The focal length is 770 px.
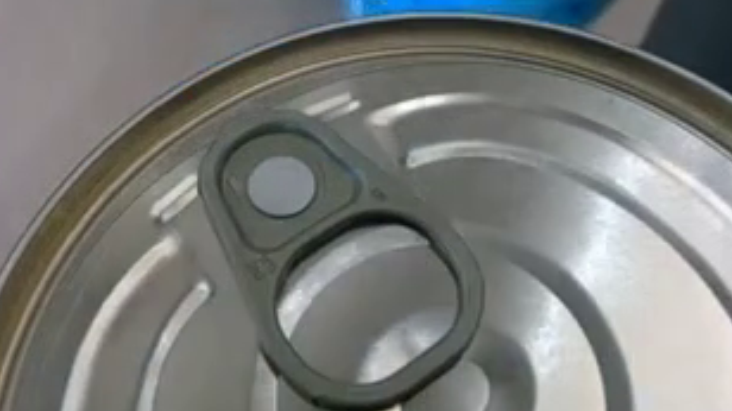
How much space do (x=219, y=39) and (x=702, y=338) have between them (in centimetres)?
17.8

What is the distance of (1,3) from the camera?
0.23 metres

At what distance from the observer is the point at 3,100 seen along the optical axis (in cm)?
22.2

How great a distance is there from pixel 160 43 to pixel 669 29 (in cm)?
18.3

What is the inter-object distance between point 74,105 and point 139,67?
2.2cm

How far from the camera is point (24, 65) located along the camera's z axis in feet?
0.74

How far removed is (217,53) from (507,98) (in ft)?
0.51

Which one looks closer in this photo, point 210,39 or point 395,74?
point 395,74

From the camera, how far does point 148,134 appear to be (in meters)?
0.08

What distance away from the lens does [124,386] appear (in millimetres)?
80

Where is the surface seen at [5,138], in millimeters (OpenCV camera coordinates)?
(-104, -19, 220)

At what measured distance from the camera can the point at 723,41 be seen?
0.929 feet

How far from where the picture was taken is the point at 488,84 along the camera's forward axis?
87 millimetres

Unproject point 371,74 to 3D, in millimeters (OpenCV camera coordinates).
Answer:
(1, -15, 88)

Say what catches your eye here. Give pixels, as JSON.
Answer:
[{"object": "silver-lid tin", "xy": [481, 310]}]

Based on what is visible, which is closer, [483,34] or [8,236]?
[483,34]

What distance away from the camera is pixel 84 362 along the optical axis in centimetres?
8.1
